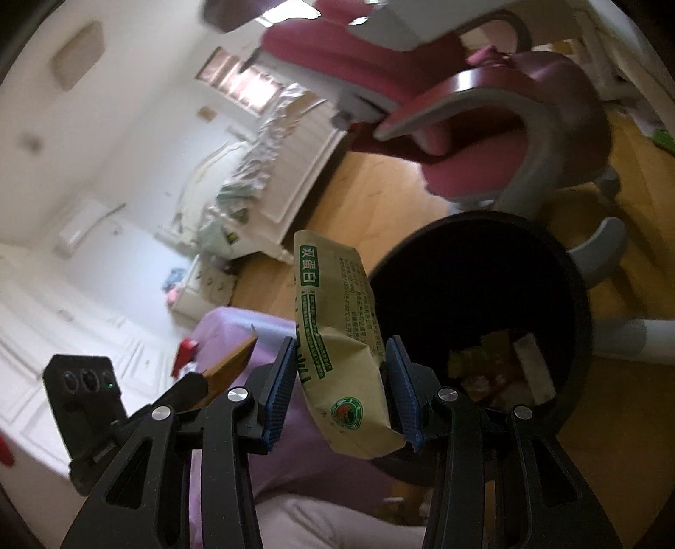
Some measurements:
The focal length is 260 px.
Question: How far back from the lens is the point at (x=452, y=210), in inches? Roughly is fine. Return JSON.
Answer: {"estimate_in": 29}

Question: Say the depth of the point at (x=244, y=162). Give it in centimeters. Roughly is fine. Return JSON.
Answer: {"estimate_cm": 169}

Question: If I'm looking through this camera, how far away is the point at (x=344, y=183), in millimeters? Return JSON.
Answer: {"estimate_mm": 1885}

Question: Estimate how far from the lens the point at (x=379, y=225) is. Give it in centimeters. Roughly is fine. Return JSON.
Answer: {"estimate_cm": 128}

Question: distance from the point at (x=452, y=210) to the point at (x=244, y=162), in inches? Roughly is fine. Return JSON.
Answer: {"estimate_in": 60}

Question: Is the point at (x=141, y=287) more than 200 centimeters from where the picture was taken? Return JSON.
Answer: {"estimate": true}

